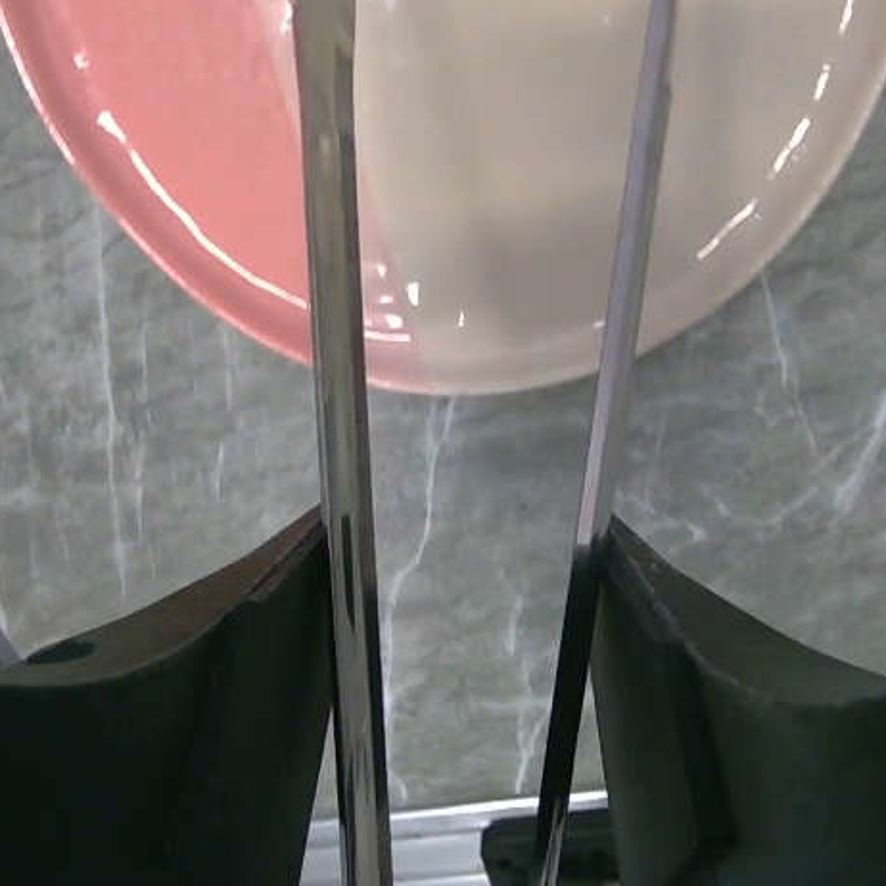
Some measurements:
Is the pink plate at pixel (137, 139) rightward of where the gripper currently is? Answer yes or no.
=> No.
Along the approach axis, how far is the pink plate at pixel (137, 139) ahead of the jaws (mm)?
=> 93 millimeters.
